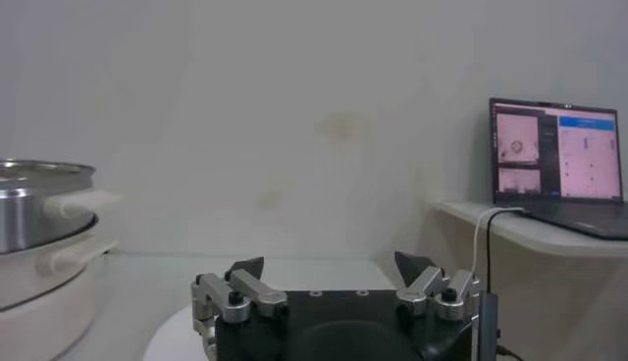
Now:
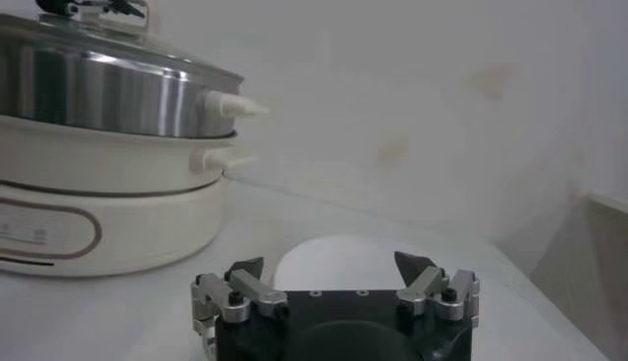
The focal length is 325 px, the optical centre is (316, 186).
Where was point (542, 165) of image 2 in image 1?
[393, 186]
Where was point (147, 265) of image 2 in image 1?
out of view
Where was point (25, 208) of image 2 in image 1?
out of view
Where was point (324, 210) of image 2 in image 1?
[215, 264]
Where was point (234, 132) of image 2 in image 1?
[93, 221]
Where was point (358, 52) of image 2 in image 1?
[221, 116]
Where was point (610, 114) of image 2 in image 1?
[430, 139]
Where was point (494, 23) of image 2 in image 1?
[329, 79]
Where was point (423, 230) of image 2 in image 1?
[310, 261]
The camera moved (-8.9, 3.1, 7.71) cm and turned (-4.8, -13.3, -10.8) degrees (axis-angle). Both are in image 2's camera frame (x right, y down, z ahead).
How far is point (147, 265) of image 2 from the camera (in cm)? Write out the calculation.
Match in image 1: out of view, so can't triangulate
Depth ≈ 33.2 cm
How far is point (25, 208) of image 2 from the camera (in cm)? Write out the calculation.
Match in image 1: out of view, so can't triangulate
Depth ≈ 26.6 cm
